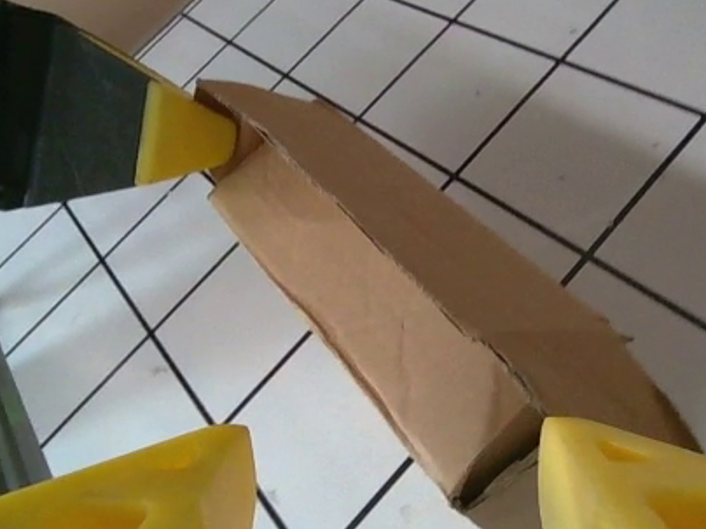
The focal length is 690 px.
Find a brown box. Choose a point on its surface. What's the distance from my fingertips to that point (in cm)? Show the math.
Where the fingertips would meet: pixel (394, 457), depth ≈ 9.3 cm
Brown box: pixel (439, 374), depth ≈ 16.9 cm
Ahead = object depth − fingertip depth = 16.9 − 9.3 = 7.6 cm
Right of the fingertips ≈ 1.3 cm
Down from the fingertips ≈ 0.8 cm
Distance = √(ahead² + right² + down²) = √(7.6² + 1.3² + 0.8²) = 7.8 cm
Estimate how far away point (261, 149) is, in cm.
25.0
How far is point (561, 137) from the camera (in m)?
0.395
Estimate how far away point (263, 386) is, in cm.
38.9
